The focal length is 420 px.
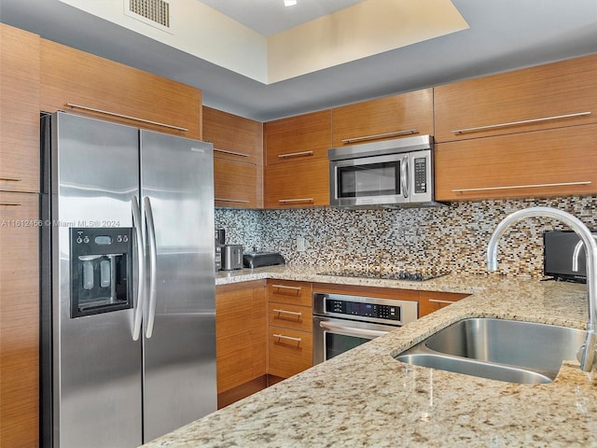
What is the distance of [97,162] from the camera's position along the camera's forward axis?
1.93m

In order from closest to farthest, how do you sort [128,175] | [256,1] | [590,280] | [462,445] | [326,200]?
[462,445], [590,280], [128,175], [256,1], [326,200]

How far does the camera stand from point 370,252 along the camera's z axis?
11.0 feet

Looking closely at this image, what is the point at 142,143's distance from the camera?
2115 millimetres

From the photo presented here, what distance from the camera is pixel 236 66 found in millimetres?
2727

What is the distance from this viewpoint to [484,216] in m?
2.86

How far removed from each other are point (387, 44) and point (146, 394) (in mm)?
2278

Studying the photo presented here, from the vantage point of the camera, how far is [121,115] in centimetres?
220

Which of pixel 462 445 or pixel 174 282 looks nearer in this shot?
pixel 462 445

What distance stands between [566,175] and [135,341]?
2.42m

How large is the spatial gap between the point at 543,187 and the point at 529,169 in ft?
0.42

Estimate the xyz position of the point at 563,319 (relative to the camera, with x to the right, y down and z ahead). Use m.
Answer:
(0.83, 0.30, 1.31)

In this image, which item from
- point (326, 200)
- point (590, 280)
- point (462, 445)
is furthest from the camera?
point (326, 200)

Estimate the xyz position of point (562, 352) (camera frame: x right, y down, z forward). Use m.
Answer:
(0.81, 0.39, 1.29)

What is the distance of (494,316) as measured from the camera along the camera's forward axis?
142cm

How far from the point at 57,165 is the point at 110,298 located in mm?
640

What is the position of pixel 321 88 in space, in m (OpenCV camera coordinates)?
(0.17, -0.98, 3.05)

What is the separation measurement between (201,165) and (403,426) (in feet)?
6.61

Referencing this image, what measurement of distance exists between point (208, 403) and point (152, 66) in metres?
2.07

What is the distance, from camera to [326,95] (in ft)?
10.6

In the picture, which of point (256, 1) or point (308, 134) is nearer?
point (256, 1)

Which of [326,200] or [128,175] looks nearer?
[128,175]

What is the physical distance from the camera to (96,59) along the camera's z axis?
212 centimetres
